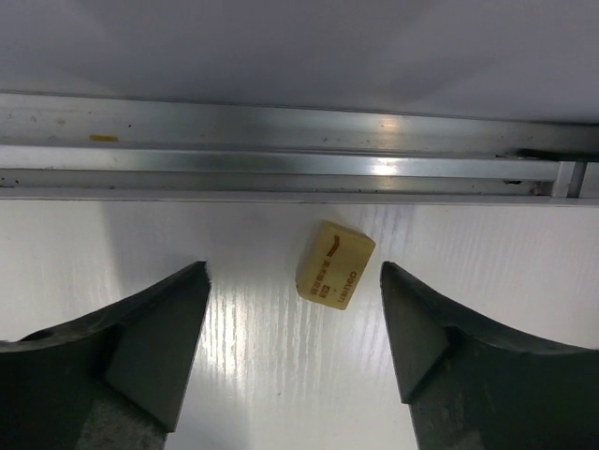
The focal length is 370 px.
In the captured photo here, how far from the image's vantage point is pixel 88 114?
16.2 cm

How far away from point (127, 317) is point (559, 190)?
0.696ft

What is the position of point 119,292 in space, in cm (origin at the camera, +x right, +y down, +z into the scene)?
(-7.5, 2.8, 14.5)

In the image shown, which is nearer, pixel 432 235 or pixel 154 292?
pixel 154 292

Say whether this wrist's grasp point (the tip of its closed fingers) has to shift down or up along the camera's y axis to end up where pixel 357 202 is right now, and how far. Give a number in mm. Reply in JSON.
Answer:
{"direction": "up", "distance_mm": 28}

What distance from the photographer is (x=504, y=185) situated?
196 millimetres

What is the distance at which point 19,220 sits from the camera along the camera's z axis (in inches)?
5.14

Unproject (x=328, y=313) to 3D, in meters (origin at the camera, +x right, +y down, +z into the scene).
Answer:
(0.009, 0.042, 0.168)

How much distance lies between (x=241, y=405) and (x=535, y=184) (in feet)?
0.63

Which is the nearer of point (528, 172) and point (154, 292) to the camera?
point (154, 292)

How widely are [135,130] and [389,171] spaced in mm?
120

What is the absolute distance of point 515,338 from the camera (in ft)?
0.24

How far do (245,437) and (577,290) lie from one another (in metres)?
0.19

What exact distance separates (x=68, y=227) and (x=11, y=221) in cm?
1.8

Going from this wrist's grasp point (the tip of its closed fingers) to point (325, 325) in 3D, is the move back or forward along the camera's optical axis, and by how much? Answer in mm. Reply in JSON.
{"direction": "forward", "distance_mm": 20}

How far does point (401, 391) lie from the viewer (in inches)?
4.44

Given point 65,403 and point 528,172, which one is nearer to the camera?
point 65,403

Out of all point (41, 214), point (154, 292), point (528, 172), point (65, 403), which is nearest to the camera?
point (65, 403)

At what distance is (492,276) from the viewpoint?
0.18 metres

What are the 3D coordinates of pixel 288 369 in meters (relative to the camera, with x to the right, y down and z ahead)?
(-0.009, 0.069, 0.172)

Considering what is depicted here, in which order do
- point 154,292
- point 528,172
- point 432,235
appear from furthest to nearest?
point 528,172 → point 432,235 → point 154,292

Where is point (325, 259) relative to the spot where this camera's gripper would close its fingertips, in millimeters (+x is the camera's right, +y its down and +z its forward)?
(13, -4, -2)

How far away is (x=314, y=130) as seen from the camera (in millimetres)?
187

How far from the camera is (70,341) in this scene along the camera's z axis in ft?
0.22

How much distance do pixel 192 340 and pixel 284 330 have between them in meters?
0.05

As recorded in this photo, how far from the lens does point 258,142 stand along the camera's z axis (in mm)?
182

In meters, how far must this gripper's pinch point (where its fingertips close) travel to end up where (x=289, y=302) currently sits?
0.02
